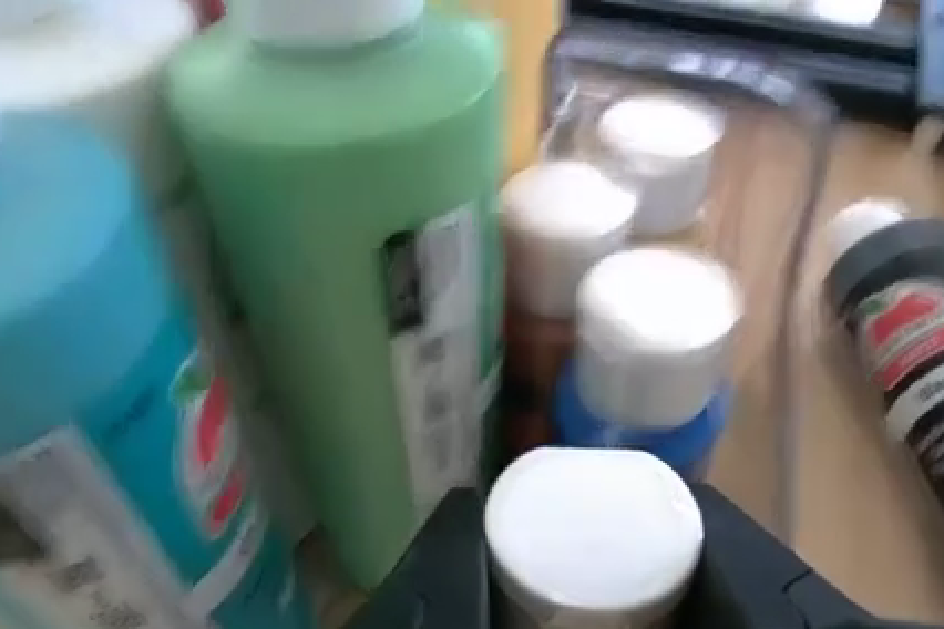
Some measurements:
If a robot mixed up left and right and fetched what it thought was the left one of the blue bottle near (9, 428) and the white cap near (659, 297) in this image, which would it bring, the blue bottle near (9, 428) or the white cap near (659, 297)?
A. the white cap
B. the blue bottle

A.

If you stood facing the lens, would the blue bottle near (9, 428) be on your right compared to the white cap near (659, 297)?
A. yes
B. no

A.

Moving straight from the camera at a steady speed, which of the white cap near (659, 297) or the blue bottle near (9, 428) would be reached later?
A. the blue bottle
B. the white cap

B.

